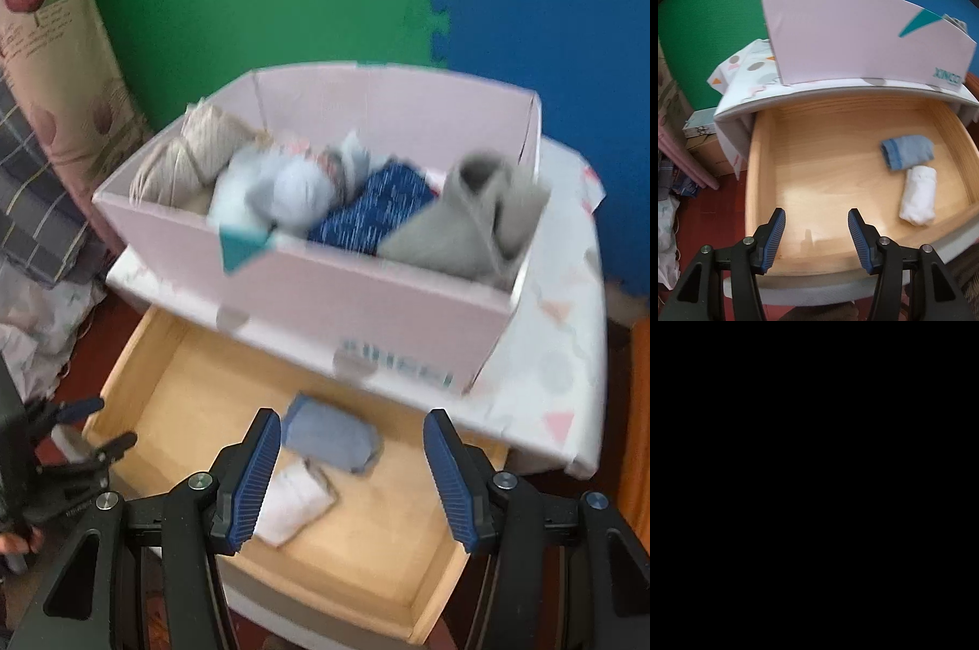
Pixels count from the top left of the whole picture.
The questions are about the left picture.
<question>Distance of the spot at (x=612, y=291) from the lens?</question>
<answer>47.9 cm</answer>
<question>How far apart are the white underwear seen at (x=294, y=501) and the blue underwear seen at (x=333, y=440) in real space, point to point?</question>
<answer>7.0 cm</answer>
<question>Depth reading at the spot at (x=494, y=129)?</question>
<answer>23.4 cm</answer>
